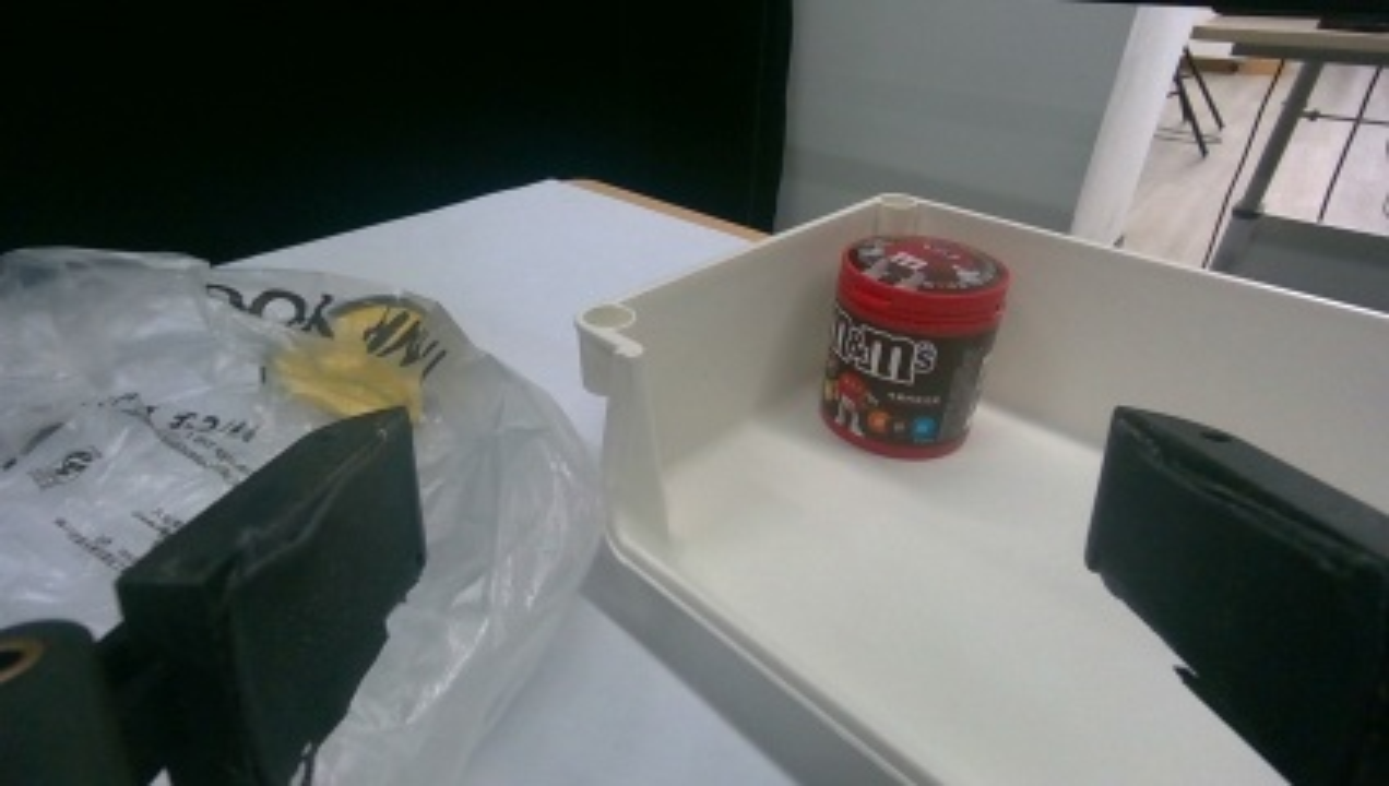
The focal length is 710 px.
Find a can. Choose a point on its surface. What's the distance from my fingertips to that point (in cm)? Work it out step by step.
Where the fingertips would meet: pixel (748, 446), depth ~ 11.2 cm
Can: pixel (915, 348), depth ~ 26.4 cm
Ahead = object depth - fingertip depth = 26.4 - 11.2 = 15.2 cm
Right of the fingertips ~ 7.4 cm
Down from the fingertips ~ -2.5 cm
Distance = sqrt(ahead**2 + right**2 + down**2) = sqrt(15.2**2 + 7.4**2 + (-2.5)**2) = 17.1 cm
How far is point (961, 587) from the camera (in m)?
0.236
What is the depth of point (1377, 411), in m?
0.235
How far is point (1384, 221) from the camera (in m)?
1.834
